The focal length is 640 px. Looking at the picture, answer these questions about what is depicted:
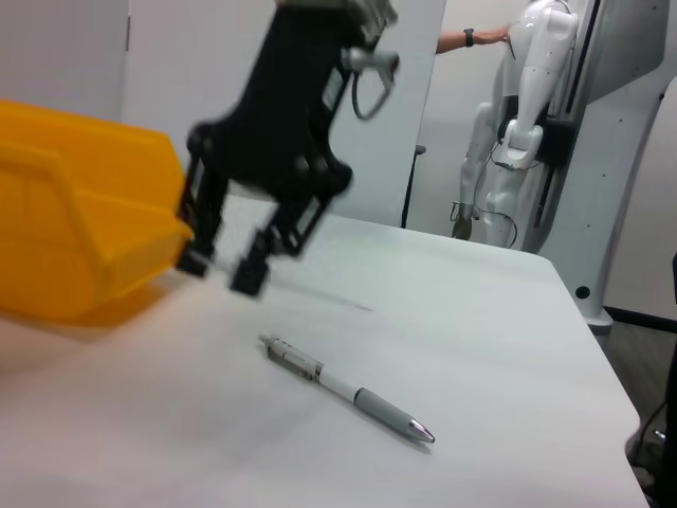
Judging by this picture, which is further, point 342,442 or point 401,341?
point 401,341

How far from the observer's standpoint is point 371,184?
2.854 ft

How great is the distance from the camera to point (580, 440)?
0.41 m

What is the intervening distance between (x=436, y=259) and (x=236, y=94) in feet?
1.15

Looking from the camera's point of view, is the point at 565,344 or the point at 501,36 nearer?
the point at 565,344

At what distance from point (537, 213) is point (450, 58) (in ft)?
2.69

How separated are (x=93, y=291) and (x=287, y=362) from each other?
135mm

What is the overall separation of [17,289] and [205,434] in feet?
0.60

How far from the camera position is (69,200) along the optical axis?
0.40m

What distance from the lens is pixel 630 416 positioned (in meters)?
0.46

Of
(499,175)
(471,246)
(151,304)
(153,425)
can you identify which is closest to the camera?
(153,425)

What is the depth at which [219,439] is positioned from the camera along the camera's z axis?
0.35 metres

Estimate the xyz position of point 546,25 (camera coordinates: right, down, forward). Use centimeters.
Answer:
(59.0, -63.4, 178.6)

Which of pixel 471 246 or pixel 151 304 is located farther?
pixel 471 246

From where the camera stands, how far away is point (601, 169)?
1.97 meters

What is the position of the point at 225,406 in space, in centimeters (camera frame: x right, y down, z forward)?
(-6.3, 8.9, 38.4)

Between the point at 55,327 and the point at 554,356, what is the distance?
384 mm

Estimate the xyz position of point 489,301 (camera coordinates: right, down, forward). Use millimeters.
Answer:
(155, 44, 634)

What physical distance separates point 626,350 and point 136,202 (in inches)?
100.70

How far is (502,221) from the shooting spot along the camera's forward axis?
74.70 inches

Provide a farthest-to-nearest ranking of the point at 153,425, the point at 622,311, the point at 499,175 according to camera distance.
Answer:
the point at 622,311 → the point at 499,175 → the point at 153,425

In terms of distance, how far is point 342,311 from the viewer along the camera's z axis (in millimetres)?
550

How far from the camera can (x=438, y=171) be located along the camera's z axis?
8.615 feet
